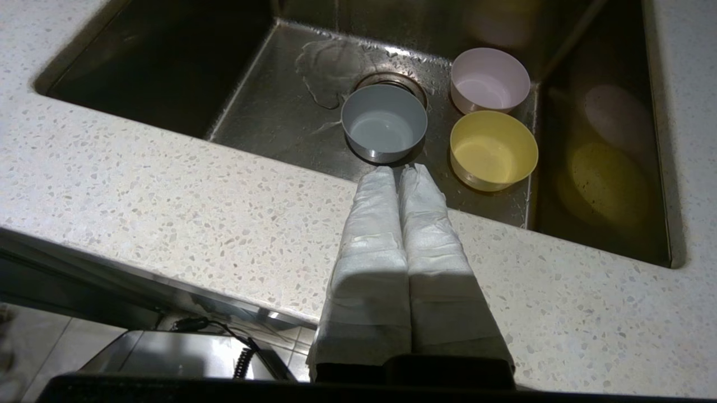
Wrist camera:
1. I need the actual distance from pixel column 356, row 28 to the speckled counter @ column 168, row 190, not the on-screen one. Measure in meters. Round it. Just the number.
0.39
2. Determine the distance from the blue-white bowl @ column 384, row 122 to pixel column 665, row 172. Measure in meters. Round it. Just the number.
0.29
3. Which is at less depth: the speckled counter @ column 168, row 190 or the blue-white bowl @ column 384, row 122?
speckled counter
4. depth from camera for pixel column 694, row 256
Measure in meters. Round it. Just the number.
0.23
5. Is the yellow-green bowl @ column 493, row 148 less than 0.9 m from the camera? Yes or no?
Yes
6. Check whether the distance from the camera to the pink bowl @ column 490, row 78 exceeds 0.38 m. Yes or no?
Yes
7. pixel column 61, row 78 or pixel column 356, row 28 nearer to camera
pixel column 61, row 78
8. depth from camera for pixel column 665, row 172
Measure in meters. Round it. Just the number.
0.26
